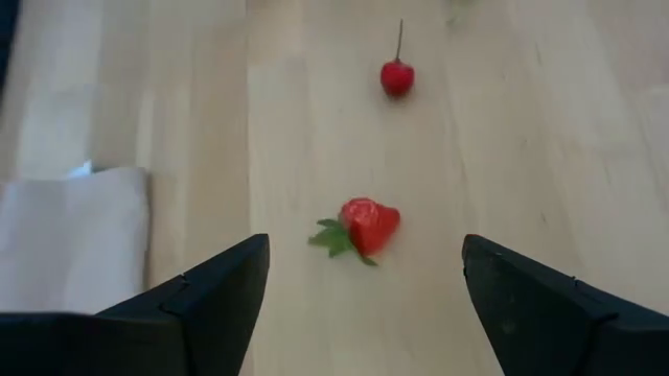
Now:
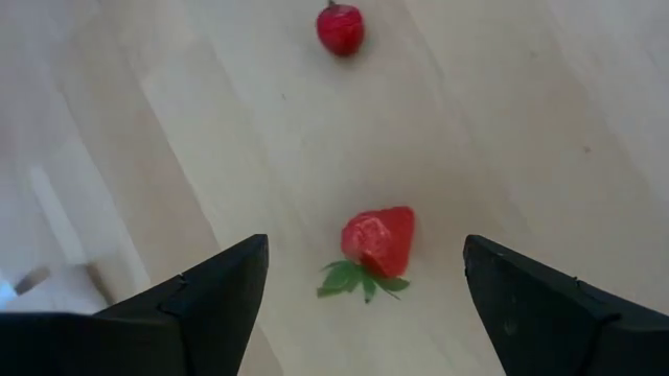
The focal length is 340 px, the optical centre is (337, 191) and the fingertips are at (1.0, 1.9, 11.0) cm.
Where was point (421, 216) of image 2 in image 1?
[405, 220]
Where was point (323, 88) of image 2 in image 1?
[370, 113]
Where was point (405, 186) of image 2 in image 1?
[400, 194]
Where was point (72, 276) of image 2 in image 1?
[136, 173]
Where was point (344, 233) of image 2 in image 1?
[345, 205]
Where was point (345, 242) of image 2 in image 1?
[343, 209]
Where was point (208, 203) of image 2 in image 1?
[256, 163]
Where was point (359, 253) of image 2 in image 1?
[350, 218]
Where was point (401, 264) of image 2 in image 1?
[377, 247]
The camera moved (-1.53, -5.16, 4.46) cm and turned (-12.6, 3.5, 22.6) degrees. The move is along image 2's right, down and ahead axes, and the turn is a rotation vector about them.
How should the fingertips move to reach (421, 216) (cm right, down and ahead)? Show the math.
Same point in image 1: (405, 220)
Lens distortion: small
Corrected for the turn = (405, 220) rotated by (12.6, -3.5, -22.6) degrees = (376, 122)
Parallax in y = 122 - 216 = -94 px
Pixels from centre = 122 - 191 = -69 px
Depth = (focal length * move down - pixels from centre * move ahead) / parallax = (340 * (-5.16) - (-69) * 4.46) / (-94) = (-1754.4 - (-307.74)) / (-94) = -1446.66 / (-94) = 15.4 cm
Right of the camera = (x - centre x) * depth / focal length = (421 - 337) * 15.4 / 340 = 3.8 cm
Down from the camera = (y - centre y) * depth / focal length = (216 - 191) * 15.4 / 340 = 1.1 cm
Offset = (right, down, depth) - fingertips = (3.8, 1.1, 15.4) - (1.0, 1.9, 11.0) = (2.8, -0.8, 4.4) cm
Between the fingers? no
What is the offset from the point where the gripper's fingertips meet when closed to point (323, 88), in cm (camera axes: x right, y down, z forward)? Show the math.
Same point in image 1: (370, 113)
Lens distortion: small
Corrected for the turn = (370, 113) rotated by (12.6, -3.5, -22.6) degrees = (301, 28)
Parallax in y = 28 - 88 = -60 px
Pixels from centre = 28 - 191 = -163 px
Depth = (focal length * move down - pixels from centre * move ahead) / parallax = (340 * (-5.16) - (-163) * 4.46) / (-60) = (-1754.4 - (-726.98)) / (-60) = -1027.42 / (-60) = 17.1 cm
Right of the camera = (x - centre x) * depth / focal length = (323 - 337) * 17.1 / 340 = -0.7 cm
Down from the camera = (y - centre y) * depth / focal length = (88 - 191) * 17.1 / 340 = -5.2 cm
Offset = (right, down, depth) - fingertips = (-0.7, -5.2, 17.1) - (1.0, 1.9, 11.0) = (-1.7, -7.1, 6.1) cm
Between the fingers? no
